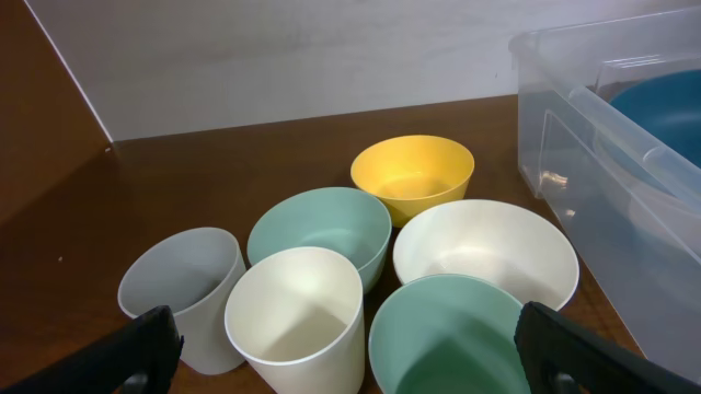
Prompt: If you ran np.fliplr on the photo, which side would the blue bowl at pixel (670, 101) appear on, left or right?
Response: left

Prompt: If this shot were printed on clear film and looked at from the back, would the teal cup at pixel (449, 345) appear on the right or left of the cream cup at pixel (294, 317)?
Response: left

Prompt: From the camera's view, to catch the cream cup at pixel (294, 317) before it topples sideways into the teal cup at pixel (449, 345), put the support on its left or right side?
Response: right

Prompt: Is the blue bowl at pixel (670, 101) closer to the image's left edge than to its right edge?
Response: no

